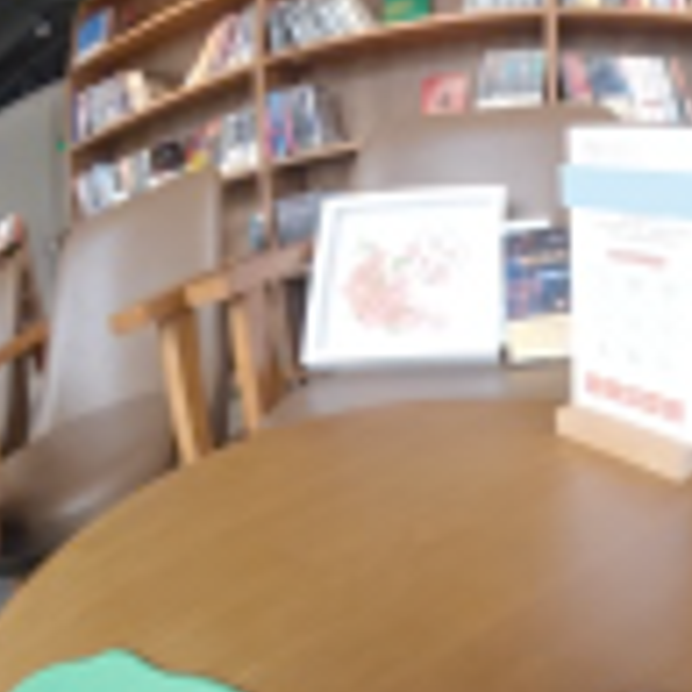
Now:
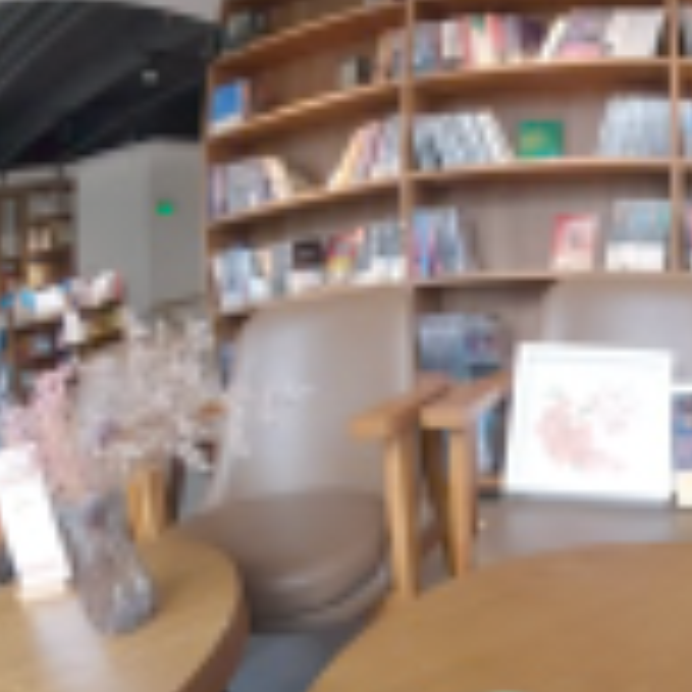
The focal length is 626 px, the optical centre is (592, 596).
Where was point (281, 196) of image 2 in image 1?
[139, 105]
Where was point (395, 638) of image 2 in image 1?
[57, 577]
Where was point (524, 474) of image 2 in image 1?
[328, 345]
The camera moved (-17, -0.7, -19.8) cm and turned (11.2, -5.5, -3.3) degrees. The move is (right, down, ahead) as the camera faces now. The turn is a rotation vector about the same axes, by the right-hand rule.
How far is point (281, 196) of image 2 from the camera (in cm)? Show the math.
In image 1: (139, 105)
Lens distortion: too large to triangulate
Depth ≈ 169.1 cm
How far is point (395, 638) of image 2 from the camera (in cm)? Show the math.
In image 1: (57, 577)
Lens distortion: too large to triangulate
Depth ≈ 54.8 cm
